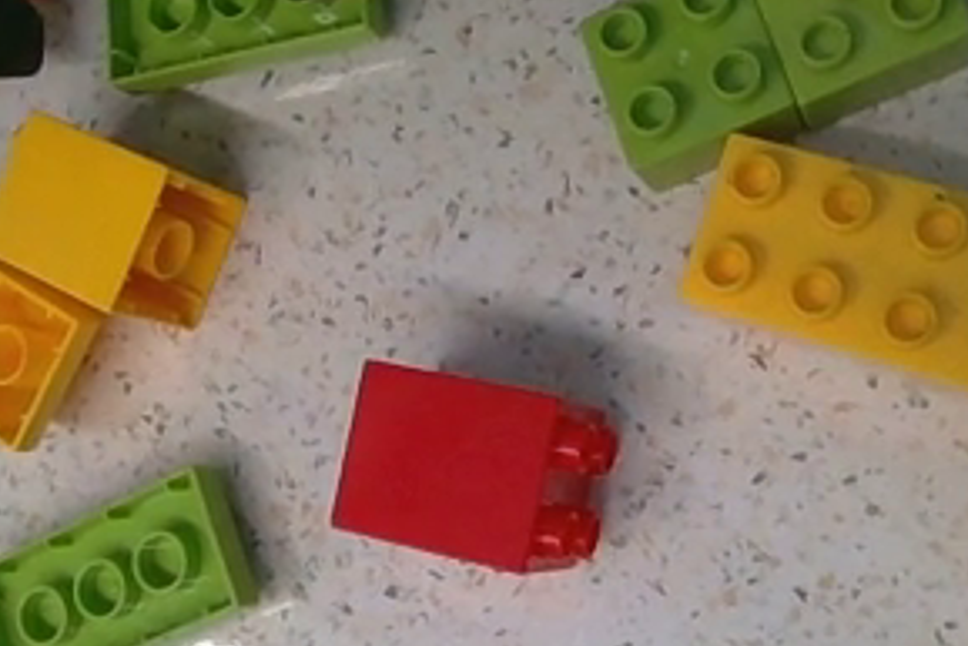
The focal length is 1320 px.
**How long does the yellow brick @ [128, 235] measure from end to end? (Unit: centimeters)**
4.8

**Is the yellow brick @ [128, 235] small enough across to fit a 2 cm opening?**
no

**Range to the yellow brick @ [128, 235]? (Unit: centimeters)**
26.1

